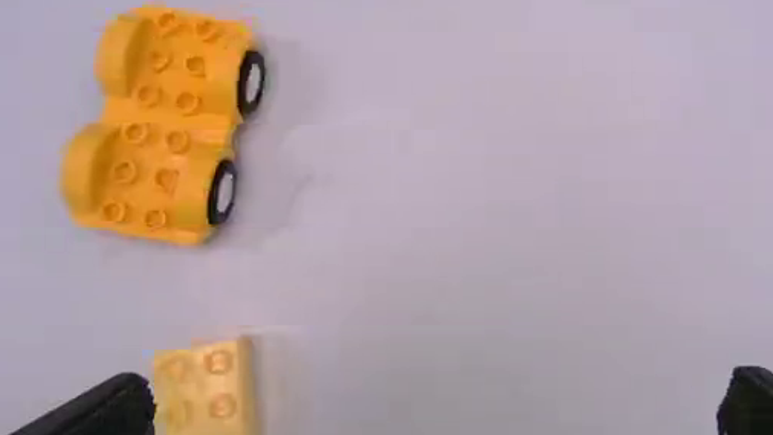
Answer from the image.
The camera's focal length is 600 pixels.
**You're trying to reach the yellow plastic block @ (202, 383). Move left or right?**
The yellow plastic block @ (202, 383)? left.

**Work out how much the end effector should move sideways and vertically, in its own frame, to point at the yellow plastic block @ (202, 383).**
You'd move 8.9 cm left and 9.0 cm down.

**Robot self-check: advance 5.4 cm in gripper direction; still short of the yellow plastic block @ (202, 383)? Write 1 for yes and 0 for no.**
1

